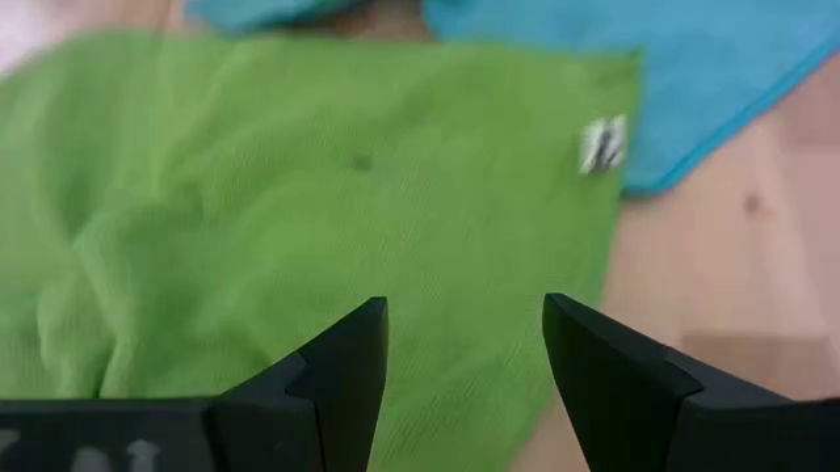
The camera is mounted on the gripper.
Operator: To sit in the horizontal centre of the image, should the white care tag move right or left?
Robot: left
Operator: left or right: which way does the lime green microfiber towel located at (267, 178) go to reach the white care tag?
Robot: right
